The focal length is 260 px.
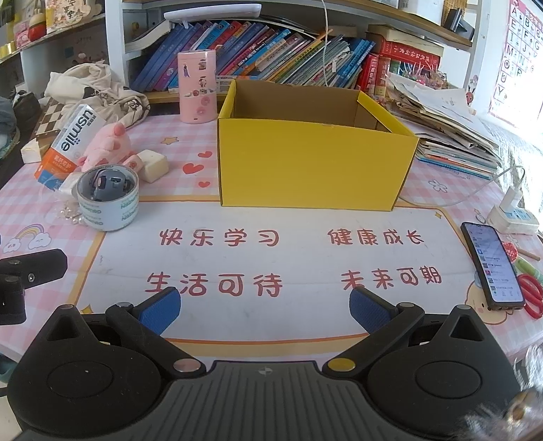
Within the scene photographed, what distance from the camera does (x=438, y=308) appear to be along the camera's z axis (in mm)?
237

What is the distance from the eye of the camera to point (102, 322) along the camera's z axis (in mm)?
72

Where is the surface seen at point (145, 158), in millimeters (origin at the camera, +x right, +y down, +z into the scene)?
(-191, -95, 362)

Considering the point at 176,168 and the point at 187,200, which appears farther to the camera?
the point at 176,168

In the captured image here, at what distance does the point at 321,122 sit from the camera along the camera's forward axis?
47.7cm

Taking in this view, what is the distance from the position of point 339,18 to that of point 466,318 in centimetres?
83.7

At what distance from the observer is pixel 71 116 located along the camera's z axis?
1.040 feet

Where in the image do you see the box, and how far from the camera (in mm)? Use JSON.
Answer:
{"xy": [308, 168], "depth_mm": 305}

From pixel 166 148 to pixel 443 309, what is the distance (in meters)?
0.494

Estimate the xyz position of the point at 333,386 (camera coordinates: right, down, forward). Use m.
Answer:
(0.013, 0.035, 0.046)

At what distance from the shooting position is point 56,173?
1.006 ft

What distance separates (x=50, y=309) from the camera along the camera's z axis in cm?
19.2

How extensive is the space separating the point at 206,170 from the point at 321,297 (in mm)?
259

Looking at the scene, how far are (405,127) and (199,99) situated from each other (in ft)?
1.337

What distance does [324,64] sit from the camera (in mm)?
597

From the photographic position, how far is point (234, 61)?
584 mm

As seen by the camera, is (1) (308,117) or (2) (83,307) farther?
(1) (308,117)

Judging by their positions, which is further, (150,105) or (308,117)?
(150,105)
